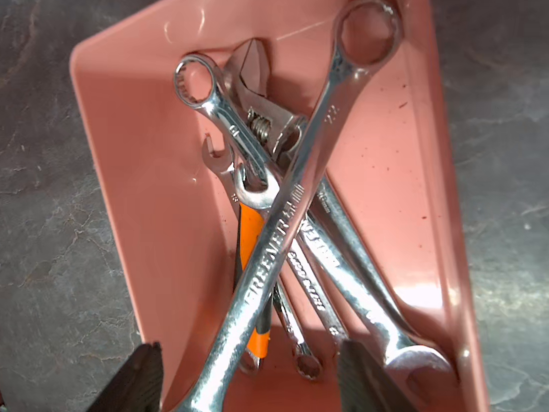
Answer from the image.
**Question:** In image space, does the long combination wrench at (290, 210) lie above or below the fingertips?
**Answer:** above

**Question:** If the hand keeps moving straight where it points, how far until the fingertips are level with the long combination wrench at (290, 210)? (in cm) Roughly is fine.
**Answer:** ~9 centimetres

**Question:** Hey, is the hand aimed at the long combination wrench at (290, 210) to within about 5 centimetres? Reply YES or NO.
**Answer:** YES

